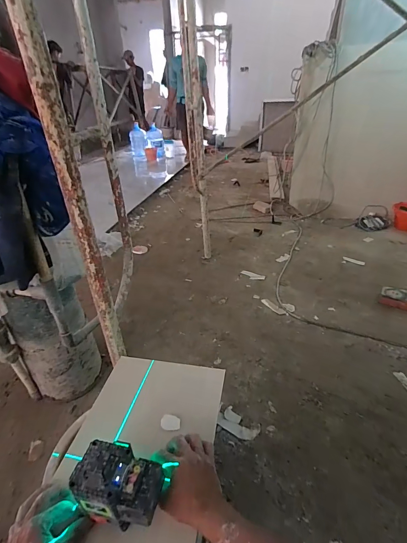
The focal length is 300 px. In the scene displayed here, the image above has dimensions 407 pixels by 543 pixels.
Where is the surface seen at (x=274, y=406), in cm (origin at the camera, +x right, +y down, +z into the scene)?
(25.7, 49.0, 110.3)

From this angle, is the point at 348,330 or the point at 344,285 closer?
the point at 348,330

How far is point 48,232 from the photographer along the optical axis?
711 millimetres

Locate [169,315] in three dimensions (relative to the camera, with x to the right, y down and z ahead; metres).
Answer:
(-0.184, 0.236, 1.617)

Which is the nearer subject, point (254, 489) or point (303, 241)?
point (254, 489)

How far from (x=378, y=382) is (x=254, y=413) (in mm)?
526

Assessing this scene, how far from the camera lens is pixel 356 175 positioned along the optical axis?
252.5 centimetres

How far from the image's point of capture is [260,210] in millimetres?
2874

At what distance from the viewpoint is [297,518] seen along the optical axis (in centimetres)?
82.2

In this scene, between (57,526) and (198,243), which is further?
(198,243)

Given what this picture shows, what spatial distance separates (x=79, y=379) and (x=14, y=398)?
0.954ft

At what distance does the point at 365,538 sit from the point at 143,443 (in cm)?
65.8

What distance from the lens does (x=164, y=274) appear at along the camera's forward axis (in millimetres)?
1960

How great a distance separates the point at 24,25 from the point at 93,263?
1.382 feet

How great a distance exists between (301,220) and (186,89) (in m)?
1.588

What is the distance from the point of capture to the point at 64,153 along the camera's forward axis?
0.562 meters

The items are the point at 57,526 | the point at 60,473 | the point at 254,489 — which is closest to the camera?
the point at 57,526

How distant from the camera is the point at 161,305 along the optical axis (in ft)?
5.556

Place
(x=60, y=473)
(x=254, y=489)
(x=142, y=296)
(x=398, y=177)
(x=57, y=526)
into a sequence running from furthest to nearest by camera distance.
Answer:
(x=398, y=177)
(x=142, y=296)
(x=254, y=489)
(x=60, y=473)
(x=57, y=526)

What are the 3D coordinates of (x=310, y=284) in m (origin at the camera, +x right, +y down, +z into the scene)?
(0.643, 0.075, 1.814)

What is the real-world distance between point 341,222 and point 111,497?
2703 millimetres

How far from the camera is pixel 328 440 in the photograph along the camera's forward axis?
98.4 cm

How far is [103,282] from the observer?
0.723 metres
